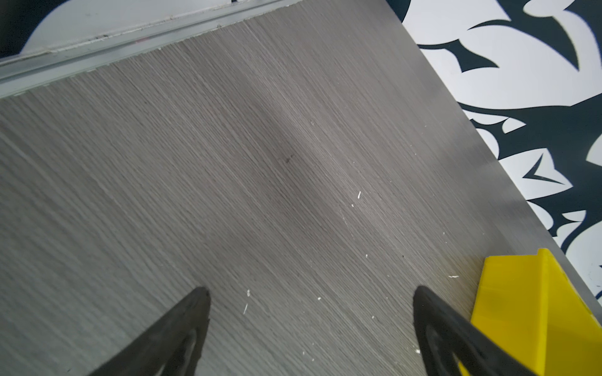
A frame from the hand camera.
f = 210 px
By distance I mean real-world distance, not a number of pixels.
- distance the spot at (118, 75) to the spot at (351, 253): 10.7 inches
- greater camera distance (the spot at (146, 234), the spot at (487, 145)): the spot at (487, 145)
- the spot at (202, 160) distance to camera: 7.6 inches
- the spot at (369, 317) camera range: 8.8 inches
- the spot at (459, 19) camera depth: 16.6 inches
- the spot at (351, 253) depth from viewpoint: 9.2 inches
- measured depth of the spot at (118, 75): 7.1 inches
